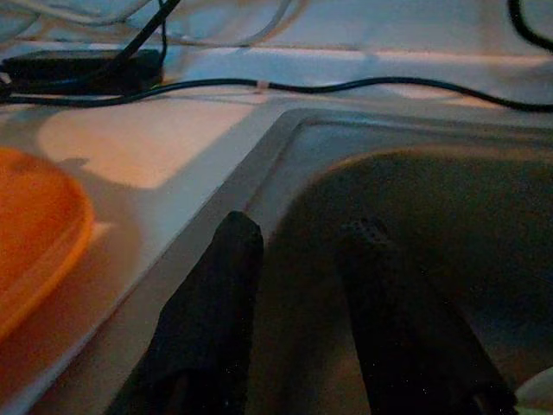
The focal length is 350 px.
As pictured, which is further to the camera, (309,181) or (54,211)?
(309,181)

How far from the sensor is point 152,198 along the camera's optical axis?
17.6 centimetres

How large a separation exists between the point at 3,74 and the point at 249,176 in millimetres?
333

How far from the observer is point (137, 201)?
174 millimetres

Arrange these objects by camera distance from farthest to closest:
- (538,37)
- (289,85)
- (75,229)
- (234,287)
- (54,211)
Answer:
(289,85)
(538,37)
(54,211)
(75,229)
(234,287)

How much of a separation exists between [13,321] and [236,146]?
162 millimetres

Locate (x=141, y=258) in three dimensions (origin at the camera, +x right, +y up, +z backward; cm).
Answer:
(-5.3, -2.1, -13.7)

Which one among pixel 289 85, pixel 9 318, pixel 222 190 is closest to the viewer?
pixel 9 318

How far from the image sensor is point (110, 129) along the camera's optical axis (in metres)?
0.259

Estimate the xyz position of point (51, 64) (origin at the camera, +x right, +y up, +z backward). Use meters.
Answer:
(-0.208, 0.129, -0.319)

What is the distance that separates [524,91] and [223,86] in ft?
0.842

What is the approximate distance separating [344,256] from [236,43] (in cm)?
29.6

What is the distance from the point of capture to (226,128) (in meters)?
0.258

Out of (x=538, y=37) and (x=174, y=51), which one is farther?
(x=174, y=51)

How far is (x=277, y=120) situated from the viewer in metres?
0.263

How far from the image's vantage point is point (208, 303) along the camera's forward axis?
0.065 meters

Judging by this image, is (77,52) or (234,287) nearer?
(234,287)

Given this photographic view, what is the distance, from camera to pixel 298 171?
0.202 meters

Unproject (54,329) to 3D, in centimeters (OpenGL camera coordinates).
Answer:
(-7.0, -3.9, -10.9)

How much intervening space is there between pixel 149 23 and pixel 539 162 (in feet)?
0.974

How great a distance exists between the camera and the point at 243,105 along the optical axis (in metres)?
0.297

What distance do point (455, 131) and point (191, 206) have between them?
19.1 cm

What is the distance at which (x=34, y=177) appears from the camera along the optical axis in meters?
0.165
